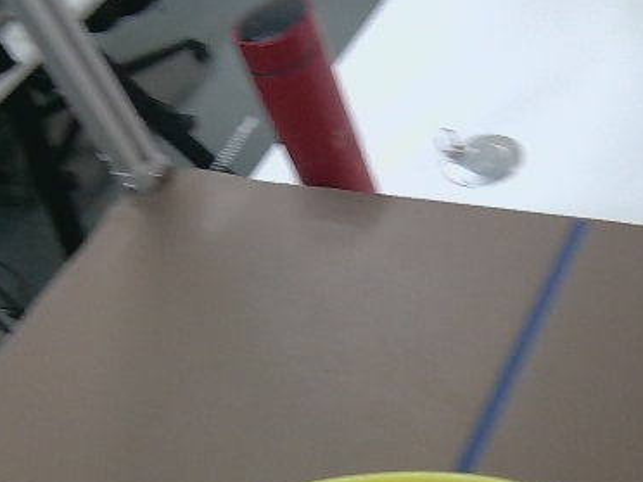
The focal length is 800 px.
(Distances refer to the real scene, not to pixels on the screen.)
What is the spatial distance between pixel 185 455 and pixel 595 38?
1.852 ft

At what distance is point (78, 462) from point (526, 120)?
48.3 centimetres

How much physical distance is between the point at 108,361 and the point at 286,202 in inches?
7.19

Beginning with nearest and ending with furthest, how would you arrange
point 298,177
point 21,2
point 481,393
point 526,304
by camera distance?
point 481,393
point 526,304
point 21,2
point 298,177

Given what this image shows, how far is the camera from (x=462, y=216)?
561mm

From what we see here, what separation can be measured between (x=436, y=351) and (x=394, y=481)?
0.335 m

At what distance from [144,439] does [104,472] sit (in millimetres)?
32

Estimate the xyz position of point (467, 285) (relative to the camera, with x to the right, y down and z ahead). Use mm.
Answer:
(94, 29, 517)

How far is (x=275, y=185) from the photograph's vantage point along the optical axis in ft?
2.156

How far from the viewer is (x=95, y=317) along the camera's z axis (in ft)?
2.049

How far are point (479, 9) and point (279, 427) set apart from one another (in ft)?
1.892

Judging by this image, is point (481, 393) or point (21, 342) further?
point (21, 342)

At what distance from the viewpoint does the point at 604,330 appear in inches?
18.11

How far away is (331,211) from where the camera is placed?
2.006 feet

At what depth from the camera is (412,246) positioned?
0.557 metres

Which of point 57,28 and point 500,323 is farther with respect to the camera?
point 57,28

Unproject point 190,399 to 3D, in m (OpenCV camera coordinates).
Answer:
(-0.087, 0.106, 0.533)

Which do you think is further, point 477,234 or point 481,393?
point 477,234

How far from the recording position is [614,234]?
0.505 metres

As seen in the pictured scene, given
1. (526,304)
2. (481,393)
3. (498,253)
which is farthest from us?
(498,253)

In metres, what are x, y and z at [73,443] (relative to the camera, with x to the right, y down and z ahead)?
(-0.169, 0.138, 0.544)

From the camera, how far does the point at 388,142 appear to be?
2.564 feet

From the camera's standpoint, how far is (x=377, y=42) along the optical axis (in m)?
0.915
